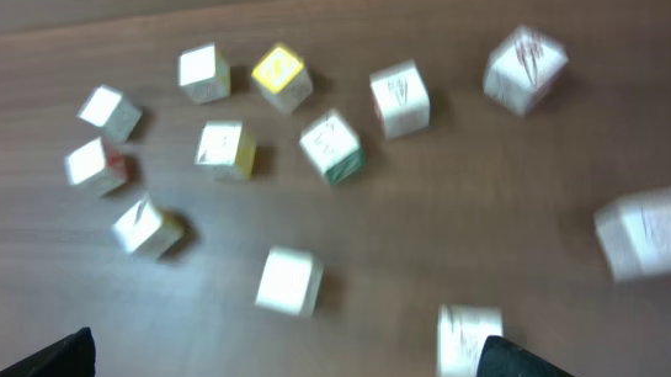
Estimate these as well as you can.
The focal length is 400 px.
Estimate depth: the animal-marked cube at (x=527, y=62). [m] Depth: 0.235 metres.
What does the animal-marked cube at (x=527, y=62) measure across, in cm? I'd say 3.9 centimetres.
